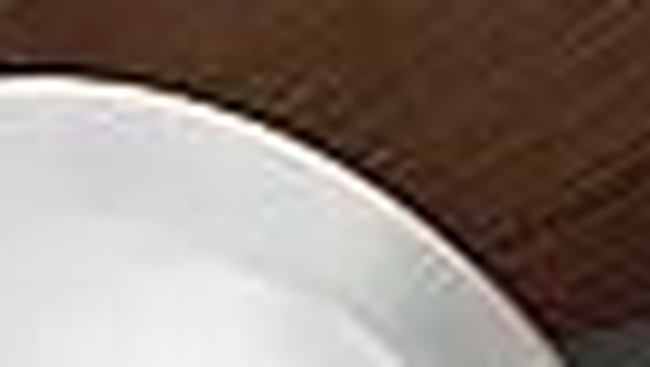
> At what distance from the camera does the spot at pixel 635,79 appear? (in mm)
Around 722 mm.
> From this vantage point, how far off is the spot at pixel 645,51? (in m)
It's 0.717 m away.
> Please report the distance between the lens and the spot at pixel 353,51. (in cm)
The camera is 97.7 cm from the spot at pixel 353,51.
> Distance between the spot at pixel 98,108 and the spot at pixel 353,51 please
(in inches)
roughly 33.3 in
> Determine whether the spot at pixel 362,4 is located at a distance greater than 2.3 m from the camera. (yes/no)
no
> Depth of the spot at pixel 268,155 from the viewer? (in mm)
It's about 135 mm away.
